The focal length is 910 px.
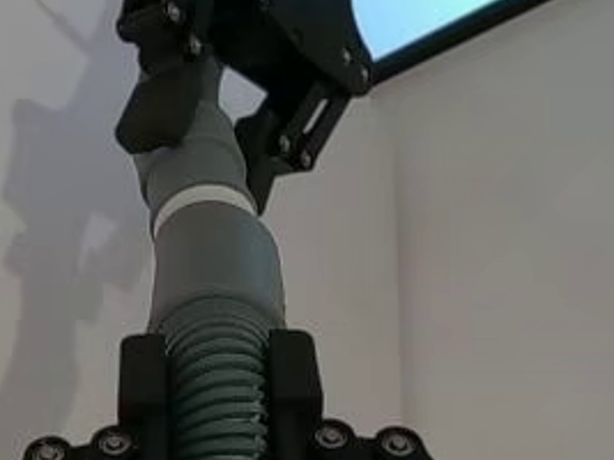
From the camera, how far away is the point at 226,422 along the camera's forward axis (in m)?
0.160

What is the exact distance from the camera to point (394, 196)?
861mm

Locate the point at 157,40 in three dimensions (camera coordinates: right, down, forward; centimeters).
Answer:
(-3.9, -4.9, 23.3)

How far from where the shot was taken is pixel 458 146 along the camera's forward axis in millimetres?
863

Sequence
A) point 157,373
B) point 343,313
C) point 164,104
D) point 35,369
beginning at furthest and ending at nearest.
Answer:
point 343,313 > point 35,369 > point 164,104 > point 157,373

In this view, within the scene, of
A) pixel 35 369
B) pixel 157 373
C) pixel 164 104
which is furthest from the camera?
pixel 35 369

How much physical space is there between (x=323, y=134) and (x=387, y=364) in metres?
0.466

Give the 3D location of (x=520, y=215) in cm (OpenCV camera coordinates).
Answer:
(17.2, -1.2, 77.0)

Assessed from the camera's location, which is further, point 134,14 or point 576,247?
point 576,247

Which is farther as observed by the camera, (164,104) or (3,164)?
(3,164)

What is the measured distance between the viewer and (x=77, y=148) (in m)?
0.441

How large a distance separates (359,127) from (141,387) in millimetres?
687

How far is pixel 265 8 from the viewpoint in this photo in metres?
0.254

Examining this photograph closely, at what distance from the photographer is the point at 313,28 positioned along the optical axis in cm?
27.2

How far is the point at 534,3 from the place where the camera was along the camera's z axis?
2.980 ft

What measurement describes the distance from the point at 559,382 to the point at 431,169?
27.4 centimetres

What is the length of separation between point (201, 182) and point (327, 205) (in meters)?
0.503

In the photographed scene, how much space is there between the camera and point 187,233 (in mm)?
190

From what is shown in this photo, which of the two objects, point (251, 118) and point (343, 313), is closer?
point (251, 118)

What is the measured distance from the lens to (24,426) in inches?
13.87

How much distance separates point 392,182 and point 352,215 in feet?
0.396

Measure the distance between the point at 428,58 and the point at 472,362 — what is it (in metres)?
0.377

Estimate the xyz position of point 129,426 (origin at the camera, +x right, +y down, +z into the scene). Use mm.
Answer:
(-31, 34, 154)
